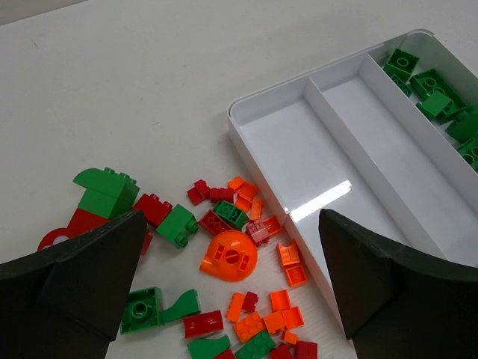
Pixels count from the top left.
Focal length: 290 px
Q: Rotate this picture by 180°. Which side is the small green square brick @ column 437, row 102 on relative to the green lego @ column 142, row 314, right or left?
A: Left.
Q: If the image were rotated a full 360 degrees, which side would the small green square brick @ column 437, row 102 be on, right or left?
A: Right.
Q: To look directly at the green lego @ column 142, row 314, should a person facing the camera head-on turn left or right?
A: Right.
